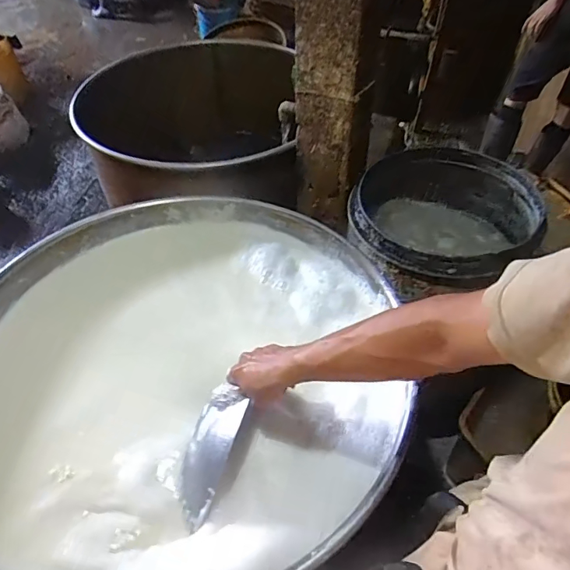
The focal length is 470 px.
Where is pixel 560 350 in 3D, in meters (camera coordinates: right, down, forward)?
(0.197, 0.046, 0.336)

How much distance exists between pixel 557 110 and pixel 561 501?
6.532 feet

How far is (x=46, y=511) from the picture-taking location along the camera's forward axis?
65.1cm

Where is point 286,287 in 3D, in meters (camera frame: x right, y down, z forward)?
(0.002, 0.005, 0.929)

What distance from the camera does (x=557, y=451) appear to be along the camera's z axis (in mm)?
278

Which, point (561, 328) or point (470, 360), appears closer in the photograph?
point (561, 328)

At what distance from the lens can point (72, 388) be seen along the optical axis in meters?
0.855

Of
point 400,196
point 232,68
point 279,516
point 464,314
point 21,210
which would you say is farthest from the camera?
point 21,210

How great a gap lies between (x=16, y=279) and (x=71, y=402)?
257 mm

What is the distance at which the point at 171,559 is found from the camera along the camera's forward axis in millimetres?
634

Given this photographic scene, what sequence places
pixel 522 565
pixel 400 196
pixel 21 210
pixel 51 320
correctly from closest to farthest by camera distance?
1. pixel 522 565
2. pixel 51 320
3. pixel 400 196
4. pixel 21 210

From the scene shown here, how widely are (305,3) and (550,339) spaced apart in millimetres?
795

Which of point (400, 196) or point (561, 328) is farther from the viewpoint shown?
point (400, 196)

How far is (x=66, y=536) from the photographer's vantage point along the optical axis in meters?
0.637

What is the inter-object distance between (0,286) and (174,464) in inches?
18.62

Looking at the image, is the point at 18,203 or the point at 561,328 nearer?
the point at 561,328

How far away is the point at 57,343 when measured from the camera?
2.905 feet

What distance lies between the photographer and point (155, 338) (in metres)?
0.873

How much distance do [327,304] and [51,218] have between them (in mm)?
1865

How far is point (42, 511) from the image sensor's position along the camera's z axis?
0.649m

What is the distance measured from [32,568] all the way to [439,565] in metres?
0.505

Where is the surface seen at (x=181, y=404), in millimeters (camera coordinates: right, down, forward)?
(-180, 206, 811)

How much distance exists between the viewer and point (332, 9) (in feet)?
2.790
